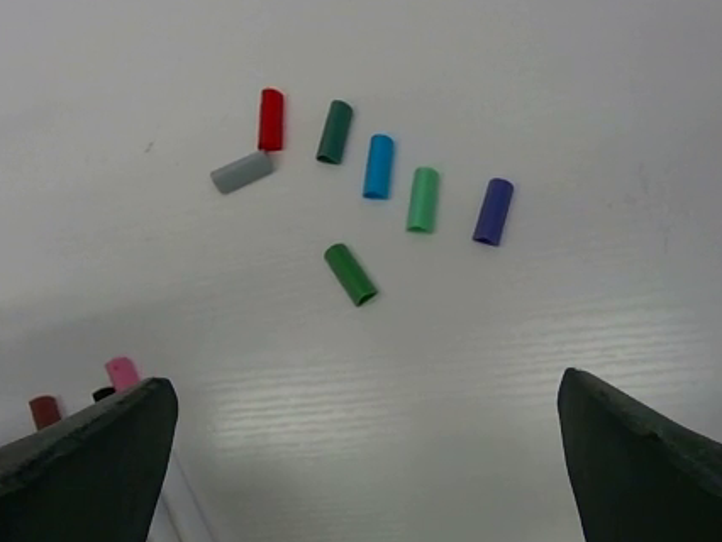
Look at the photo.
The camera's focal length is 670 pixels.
Camera-wise, the spot at pixel 0,158 or the spot at pixel 612,310, which is closer?
Answer: The spot at pixel 612,310
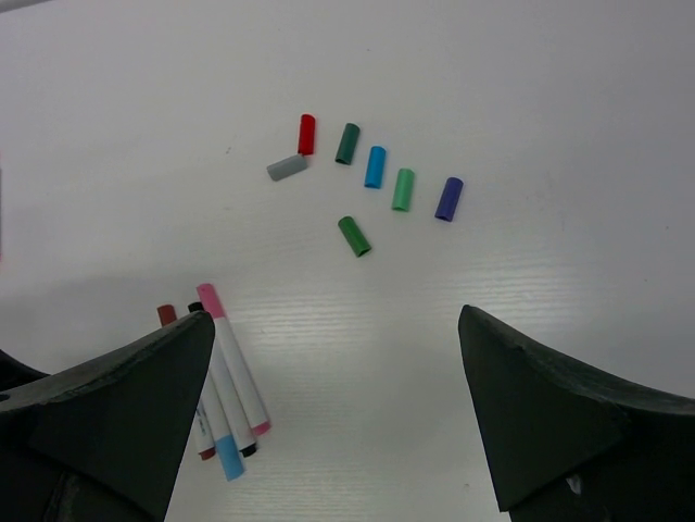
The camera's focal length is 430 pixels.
Camera-wise, the spot at pixel 73,69 or the spot at pixel 308,309, which is closer?
Answer: The spot at pixel 308,309
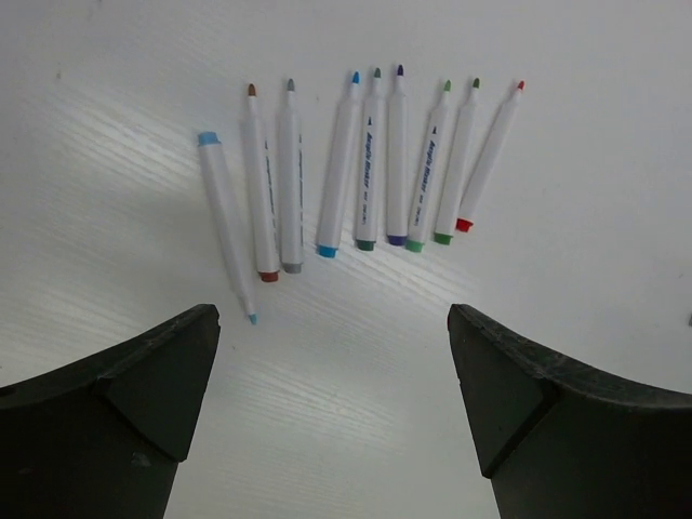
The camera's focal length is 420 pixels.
Camera-wise, the spot at pixel 70,115 or the spot at pixel 208,313, which is closer?
Answer: The spot at pixel 208,313
